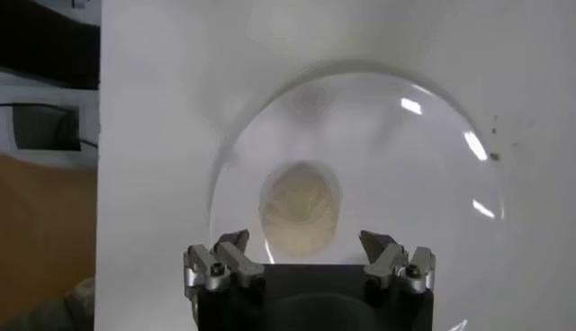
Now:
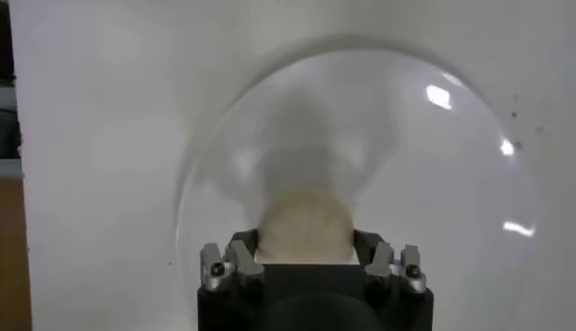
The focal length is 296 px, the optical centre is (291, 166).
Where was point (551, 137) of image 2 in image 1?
[524, 151]
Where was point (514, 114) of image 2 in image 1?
[494, 131]
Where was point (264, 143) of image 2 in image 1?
[283, 142]
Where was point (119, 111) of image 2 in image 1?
[172, 111]
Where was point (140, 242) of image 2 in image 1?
[181, 214]
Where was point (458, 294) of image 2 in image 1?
[438, 279]
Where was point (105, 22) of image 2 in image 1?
[168, 42]
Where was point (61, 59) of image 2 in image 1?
[133, 69]
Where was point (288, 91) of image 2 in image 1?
[305, 102]
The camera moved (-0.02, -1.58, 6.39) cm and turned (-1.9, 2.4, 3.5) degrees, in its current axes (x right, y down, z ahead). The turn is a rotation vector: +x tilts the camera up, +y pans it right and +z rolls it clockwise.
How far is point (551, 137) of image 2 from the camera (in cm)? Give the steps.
In image 1: (524, 151)
Lens distortion: small
With the camera's turn undone = (524, 151) rotated by (1.9, -2.4, -3.5) degrees = (504, 128)
Disparity in x = 504 - 551 = -47 px
Pixels from centre = 504 - 291 = 213 px
Depth = (focal length * move right - pixels from centre * move ahead) / disparity = (296 * (-0.02) - 213 * 6.39) / (-47) = (-5.92 - 1361.07) / (-47) = -1366.99 / (-47) = 29.1 cm
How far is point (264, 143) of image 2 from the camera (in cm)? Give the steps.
In image 1: (283, 142)
Lens distortion: small
With the camera's turn undone = (283, 142) rotated by (1.9, -2.4, -3.5) degrees = (269, 133)
Disparity in y = 133 - 143 = -10 px
Pixels from centre = 133 - 166 = -33 px
Depth = (focal length * move down - pixels from centre * move ahead) / disparity = (296 * (-1.58) - (-33) * 6.39) / (-10) = (-467.68 - (-210.87)) / (-10) = -256.81 / (-10) = 25.7 cm
